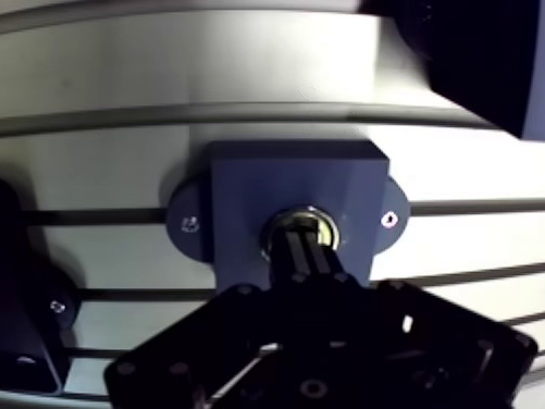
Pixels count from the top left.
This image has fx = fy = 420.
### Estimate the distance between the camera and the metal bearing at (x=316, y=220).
0.176 m.

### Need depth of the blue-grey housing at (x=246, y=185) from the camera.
0.169 m.

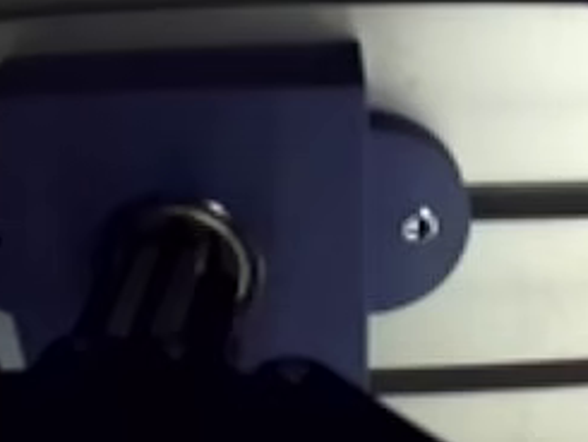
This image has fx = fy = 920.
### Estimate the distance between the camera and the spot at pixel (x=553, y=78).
0.185 m.

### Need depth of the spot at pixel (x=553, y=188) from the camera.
0.205 m.

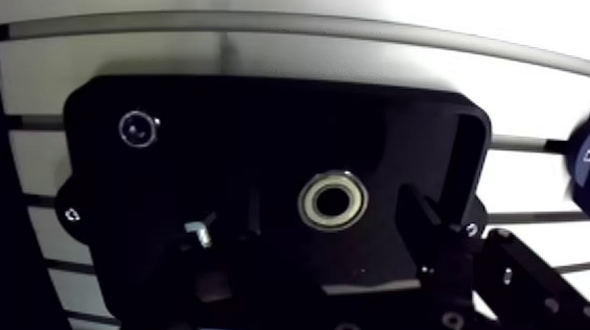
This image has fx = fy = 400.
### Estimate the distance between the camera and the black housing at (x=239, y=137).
0.177 m.

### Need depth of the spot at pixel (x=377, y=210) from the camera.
0.199 m.

